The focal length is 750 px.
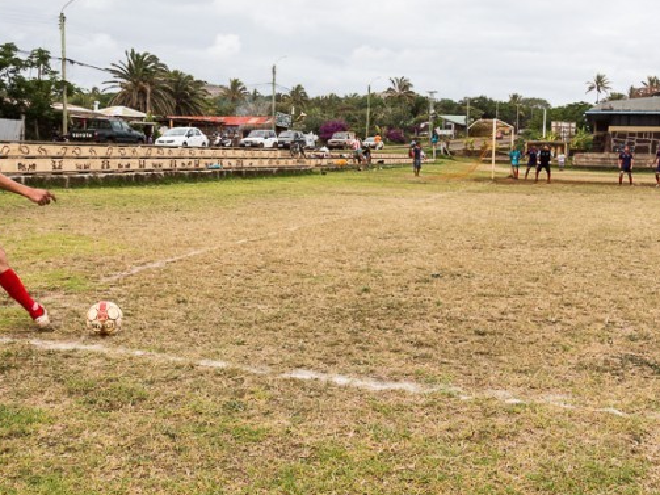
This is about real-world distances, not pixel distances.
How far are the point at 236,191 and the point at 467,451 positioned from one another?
20.2m

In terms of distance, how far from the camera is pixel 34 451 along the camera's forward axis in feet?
11.6

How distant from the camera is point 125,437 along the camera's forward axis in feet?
12.3

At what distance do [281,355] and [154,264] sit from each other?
4.28 meters

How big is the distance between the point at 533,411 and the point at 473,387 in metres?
0.50

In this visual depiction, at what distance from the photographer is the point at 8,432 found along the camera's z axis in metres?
3.74

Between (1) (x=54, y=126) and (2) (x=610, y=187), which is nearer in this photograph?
(2) (x=610, y=187)

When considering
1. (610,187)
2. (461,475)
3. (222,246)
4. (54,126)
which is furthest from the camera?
(54,126)

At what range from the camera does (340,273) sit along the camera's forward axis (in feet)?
29.8

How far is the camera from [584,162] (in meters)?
57.3

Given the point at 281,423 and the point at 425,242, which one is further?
the point at 425,242

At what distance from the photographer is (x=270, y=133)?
175ft

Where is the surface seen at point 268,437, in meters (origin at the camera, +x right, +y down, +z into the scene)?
(-0.32, 0.98, 3.88)

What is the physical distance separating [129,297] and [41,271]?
180 centimetres

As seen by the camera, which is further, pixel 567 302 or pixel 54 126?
pixel 54 126

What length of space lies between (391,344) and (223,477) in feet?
8.85

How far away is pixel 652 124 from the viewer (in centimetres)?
5876

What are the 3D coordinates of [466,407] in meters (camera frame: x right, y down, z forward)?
(0.79, 0.93, 4.49)

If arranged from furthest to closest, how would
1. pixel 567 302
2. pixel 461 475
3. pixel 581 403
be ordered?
pixel 567 302, pixel 581 403, pixel 461 475

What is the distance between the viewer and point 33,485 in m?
3.19

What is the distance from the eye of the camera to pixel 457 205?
20509mm

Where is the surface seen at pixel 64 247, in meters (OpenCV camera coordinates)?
(-3.73, 0.00, 10.30)

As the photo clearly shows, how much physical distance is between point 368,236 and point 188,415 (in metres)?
8.81
